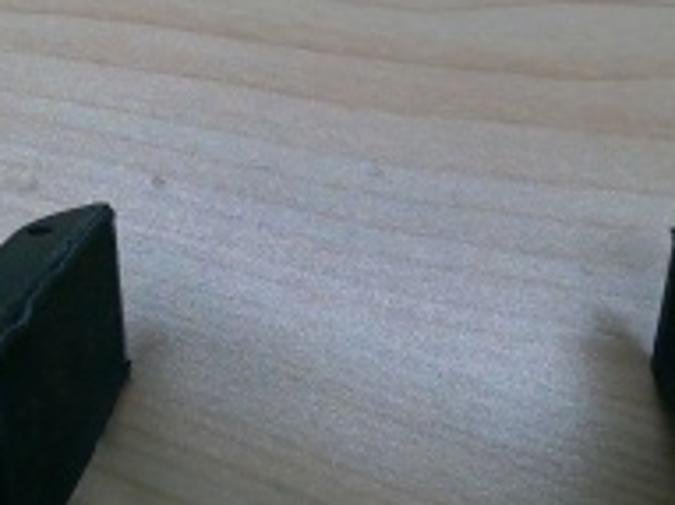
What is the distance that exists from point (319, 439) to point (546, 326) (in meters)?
0.035

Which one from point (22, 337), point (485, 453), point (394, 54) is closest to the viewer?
point (22, 337)

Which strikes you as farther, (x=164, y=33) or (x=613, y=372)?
(x=164, y=33)

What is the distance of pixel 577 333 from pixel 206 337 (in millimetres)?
52

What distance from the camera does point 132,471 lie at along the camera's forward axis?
0.326 ft

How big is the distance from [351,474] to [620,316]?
0.145 feet

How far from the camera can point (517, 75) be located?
0.128 metres

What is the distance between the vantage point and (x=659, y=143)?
123 millimetres

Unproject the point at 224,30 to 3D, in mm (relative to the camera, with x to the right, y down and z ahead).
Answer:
(-20, -39, 132)

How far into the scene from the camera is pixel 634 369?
0.106 m

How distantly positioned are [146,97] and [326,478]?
0.068 metres

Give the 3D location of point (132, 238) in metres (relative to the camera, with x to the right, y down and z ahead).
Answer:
(-0.031, -0.002, 0.114)

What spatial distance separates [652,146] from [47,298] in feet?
0.312

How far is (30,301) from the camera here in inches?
2.70

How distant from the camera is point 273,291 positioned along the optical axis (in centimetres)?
11.1

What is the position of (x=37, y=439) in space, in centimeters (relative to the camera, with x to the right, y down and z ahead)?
(-2.7, 1.7, 6.9)

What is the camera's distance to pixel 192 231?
11.5 cm

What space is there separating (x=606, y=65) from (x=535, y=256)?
0.130 ft

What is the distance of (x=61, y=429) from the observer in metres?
0.074

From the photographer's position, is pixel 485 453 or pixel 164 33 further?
pixel 164 33

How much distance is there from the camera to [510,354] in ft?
0.351

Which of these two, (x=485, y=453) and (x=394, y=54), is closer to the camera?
(x=485, y=453)

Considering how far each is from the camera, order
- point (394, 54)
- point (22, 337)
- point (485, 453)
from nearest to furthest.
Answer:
point (22, 337), point (485, 453), point (394, 54)
